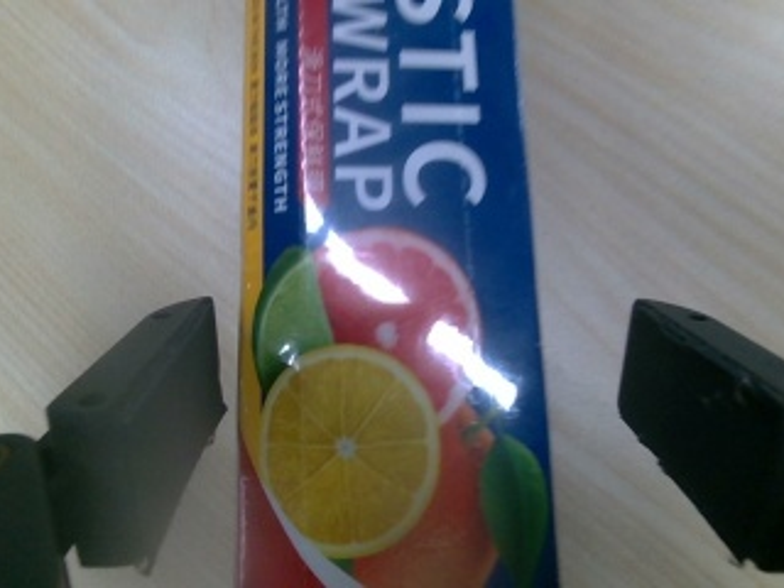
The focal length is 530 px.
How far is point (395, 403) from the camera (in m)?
0.084
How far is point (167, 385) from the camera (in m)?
0.074
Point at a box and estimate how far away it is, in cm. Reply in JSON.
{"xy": [395, 452], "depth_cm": 8.3}
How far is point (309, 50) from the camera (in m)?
0.092
